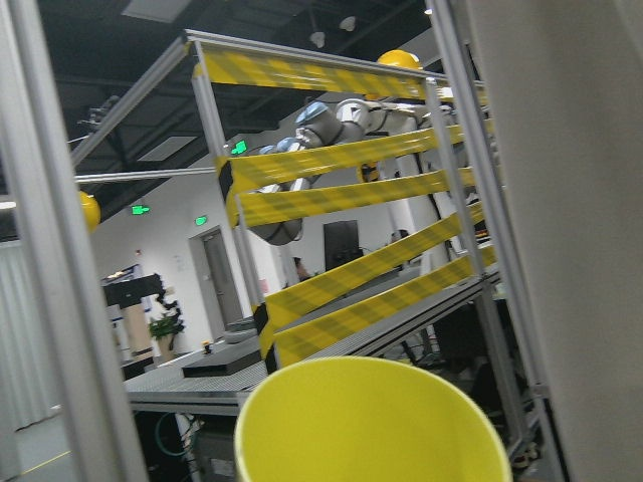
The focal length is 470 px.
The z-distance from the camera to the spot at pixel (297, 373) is 194 mm.
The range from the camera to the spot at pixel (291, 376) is 193 mm.
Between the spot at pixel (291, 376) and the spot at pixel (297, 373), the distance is 3 mm.
